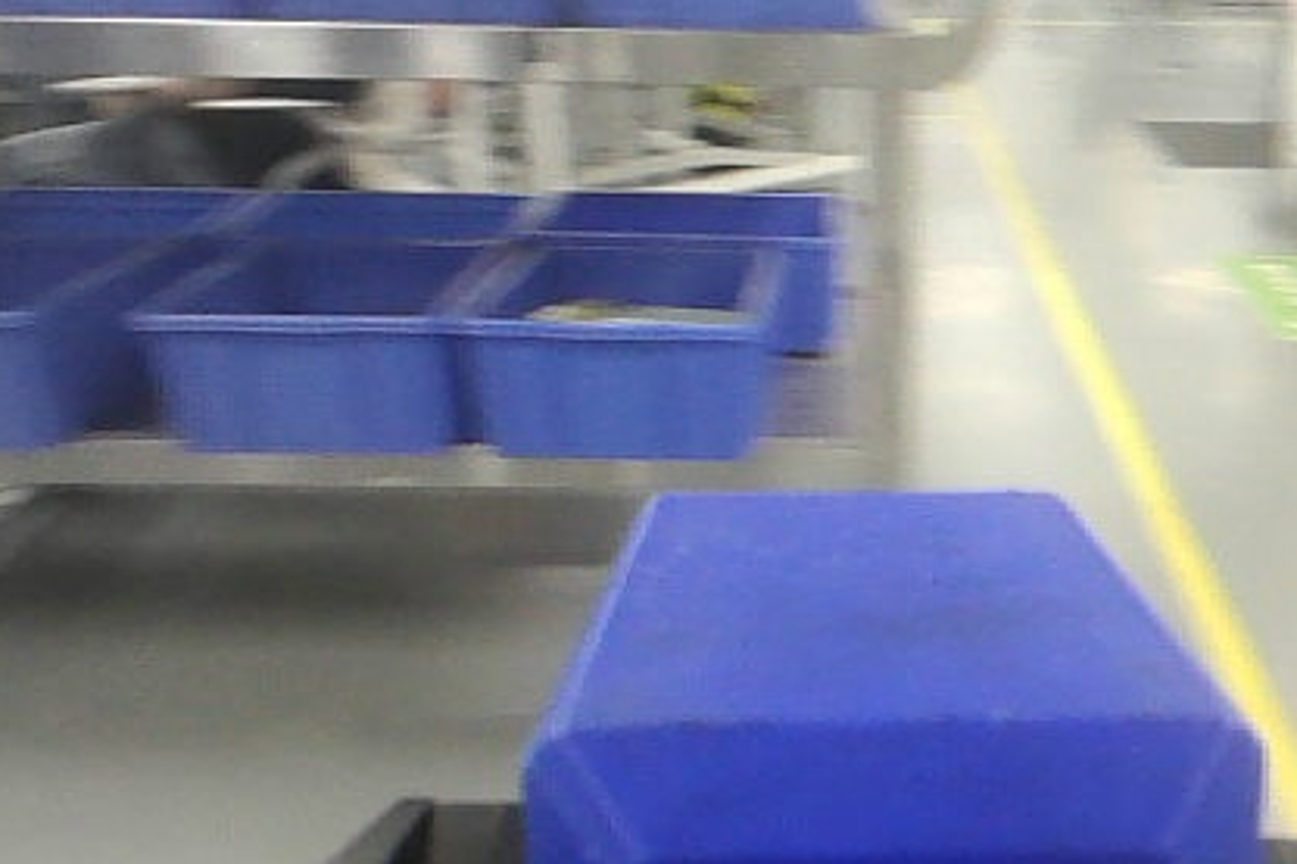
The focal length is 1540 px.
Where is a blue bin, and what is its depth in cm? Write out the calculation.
Location: (587, 385)
Opposite edges: (462, 350), (768, 350)
Size in the image = 768 - 462 = 306 px
True size ~ 35.4 cm
Distance = focal length * true size / size in the image = 1540 * 35.4 / 306 = 178.2 cm
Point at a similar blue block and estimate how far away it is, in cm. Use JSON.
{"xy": [893, 800], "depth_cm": 8.7}
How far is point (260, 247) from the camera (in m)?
2.241
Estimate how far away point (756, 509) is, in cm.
13.7
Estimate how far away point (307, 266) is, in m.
2.278
